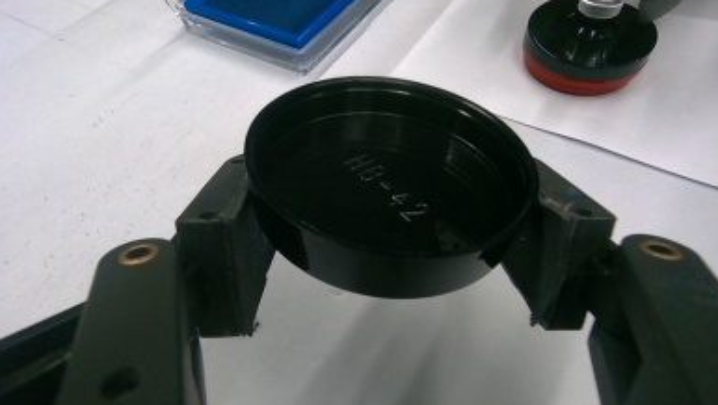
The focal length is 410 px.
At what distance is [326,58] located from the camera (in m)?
0.21

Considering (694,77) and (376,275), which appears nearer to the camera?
(376,275)

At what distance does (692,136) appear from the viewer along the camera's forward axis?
160 mm

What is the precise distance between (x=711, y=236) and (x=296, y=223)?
0.493 ft

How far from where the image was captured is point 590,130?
166 mm

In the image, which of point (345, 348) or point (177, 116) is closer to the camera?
point (345, 348)

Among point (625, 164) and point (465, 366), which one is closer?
point (465, 366)

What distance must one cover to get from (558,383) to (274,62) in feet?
0.61

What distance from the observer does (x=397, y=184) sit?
0.08 metres

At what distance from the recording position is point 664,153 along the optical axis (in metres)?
0.16

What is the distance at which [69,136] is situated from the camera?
0.19 meters

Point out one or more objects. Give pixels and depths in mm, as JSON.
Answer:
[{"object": "round black cap", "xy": [387, 182], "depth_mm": 84}]

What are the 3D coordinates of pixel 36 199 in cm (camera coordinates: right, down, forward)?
(-13.7, -0.1, 17.0)

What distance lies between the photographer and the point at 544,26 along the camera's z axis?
17.6cm

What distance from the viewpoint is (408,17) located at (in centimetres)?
22.2

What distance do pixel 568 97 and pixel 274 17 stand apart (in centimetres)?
14.7

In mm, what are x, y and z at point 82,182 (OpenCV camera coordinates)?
(-119, -8, 173)

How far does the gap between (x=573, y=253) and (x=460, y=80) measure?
0.14m
